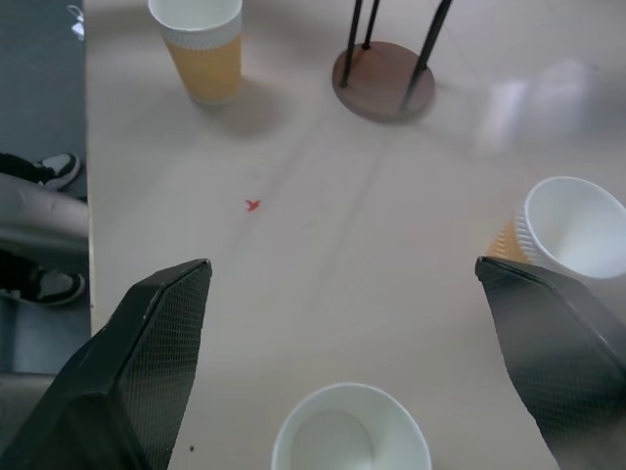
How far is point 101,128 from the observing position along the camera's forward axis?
34.6 centimetres

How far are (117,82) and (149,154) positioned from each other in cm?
9.5

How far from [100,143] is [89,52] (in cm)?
11.9

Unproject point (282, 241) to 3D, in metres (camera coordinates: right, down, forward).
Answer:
(-0.020, 0.005, 0.307)

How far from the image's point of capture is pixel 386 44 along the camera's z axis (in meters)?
0.408

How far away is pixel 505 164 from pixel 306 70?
21.2 centimetres

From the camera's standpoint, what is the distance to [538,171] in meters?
0.354

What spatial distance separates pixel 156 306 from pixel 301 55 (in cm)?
38.2

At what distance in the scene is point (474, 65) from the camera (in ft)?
1.331

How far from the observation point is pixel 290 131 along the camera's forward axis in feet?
1.166

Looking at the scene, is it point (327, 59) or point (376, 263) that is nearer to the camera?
point (376, 263)

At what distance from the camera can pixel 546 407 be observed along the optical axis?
7.4 centimetres

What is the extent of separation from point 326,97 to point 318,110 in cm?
1.8

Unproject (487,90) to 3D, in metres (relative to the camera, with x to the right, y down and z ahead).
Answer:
(0.184, -0.147, 0.392)

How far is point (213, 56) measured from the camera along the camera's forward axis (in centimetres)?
32.0

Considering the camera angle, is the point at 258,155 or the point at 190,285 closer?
the point at 190,285

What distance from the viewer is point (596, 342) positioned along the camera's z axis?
0.063 meters

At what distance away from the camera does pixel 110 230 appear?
303 mm

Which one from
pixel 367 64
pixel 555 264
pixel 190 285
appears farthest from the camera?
pixel 367 64

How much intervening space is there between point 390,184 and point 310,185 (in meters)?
0.071

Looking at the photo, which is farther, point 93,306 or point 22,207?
point 22,207

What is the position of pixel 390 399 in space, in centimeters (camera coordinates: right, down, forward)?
(4.9, 9.8, 22.7)

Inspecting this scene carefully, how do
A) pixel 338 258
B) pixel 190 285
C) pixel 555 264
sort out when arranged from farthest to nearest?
1. pixel 338 258
2. pixel 555 264
3. pixel 190 285
